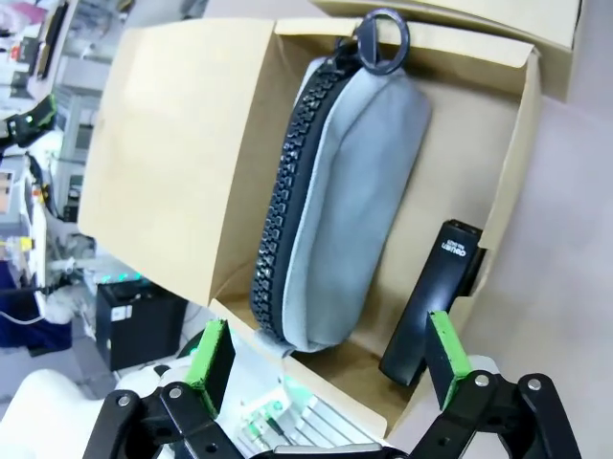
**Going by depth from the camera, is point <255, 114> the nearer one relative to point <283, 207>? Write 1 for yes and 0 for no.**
0

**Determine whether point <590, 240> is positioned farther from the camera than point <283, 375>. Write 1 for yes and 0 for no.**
0

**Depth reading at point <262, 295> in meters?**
0.210 meters

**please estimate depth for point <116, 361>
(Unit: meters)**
1.666 meters

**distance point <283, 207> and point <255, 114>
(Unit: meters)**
0.096 meters

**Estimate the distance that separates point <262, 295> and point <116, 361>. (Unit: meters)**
1.905 meters

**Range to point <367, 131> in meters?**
0.203 meters

